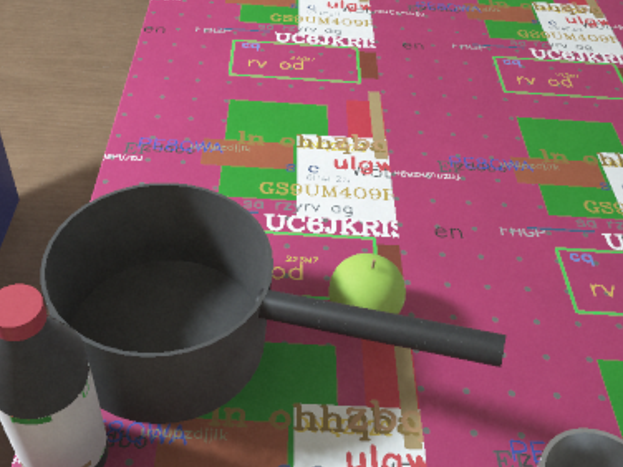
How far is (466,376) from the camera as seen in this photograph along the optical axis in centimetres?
59.1

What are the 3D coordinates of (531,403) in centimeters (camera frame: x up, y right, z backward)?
(-13.7, 17.6, -58.0)

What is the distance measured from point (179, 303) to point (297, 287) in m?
0.106

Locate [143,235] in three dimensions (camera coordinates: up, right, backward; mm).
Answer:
(-2, -147, -614)

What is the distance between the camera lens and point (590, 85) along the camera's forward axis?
35.73 inches

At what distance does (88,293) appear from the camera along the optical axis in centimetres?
60.6

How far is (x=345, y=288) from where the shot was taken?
0.581 m

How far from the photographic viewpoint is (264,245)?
0.552m

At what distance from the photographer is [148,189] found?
0.579 metres

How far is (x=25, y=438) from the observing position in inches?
17.08

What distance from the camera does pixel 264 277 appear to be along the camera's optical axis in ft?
1.860
